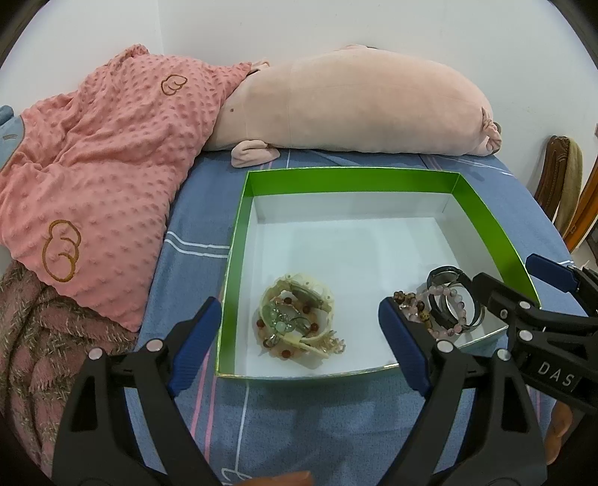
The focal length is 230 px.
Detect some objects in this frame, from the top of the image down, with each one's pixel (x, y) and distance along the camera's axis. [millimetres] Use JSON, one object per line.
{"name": "pink pig plush pillow", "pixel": [362, 99], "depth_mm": 327}
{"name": "green and white box", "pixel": [368, 234], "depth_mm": 273}
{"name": "beaded bracelet", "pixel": [413, 304], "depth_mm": 197}

